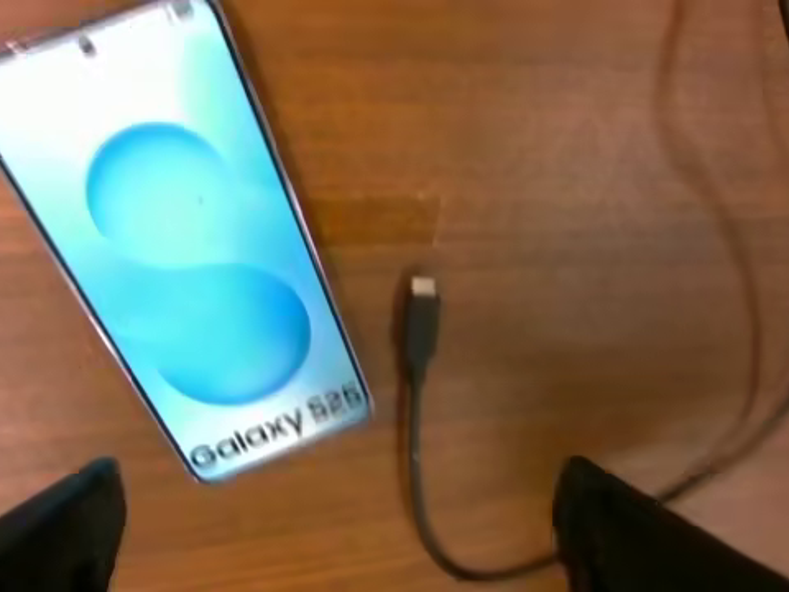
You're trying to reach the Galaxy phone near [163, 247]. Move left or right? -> left
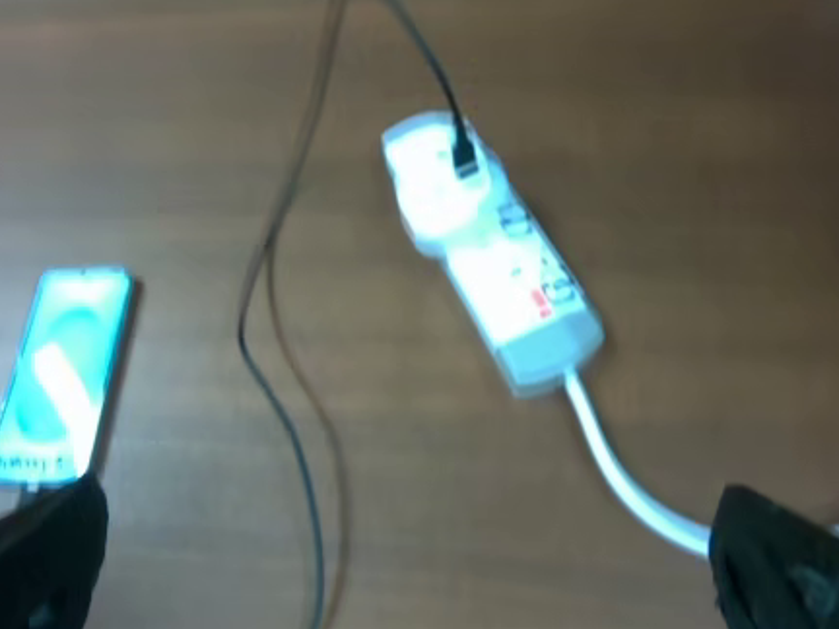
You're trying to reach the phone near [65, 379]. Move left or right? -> left
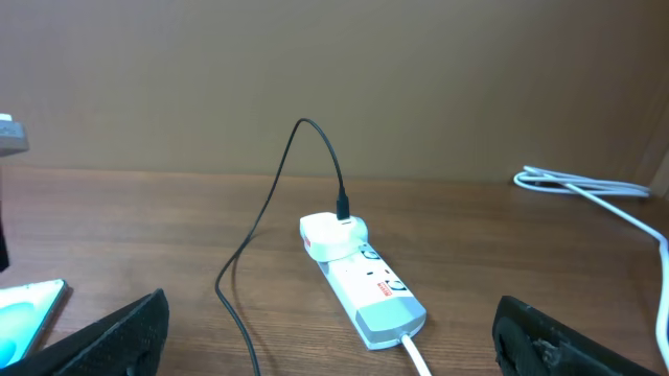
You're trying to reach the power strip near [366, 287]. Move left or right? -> right
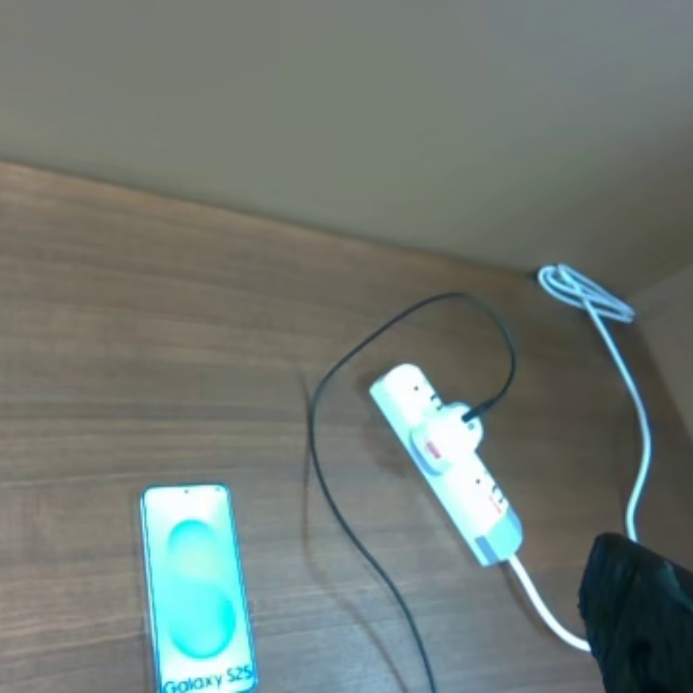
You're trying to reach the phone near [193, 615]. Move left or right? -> left
